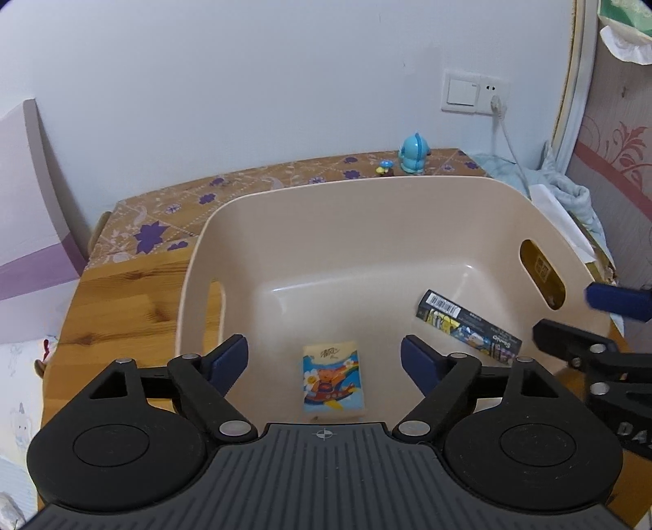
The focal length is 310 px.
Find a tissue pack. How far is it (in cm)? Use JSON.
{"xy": [332, 379], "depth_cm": 23.2}
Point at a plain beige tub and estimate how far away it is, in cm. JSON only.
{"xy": [366, 212], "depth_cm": 28.3}
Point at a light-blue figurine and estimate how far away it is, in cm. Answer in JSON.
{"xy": [413, 152], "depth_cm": 47.1}
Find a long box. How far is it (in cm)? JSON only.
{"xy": [468, 326], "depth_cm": 25.8}
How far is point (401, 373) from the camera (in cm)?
25.5
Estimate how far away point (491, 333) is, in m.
0.25
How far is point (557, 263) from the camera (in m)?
0.21
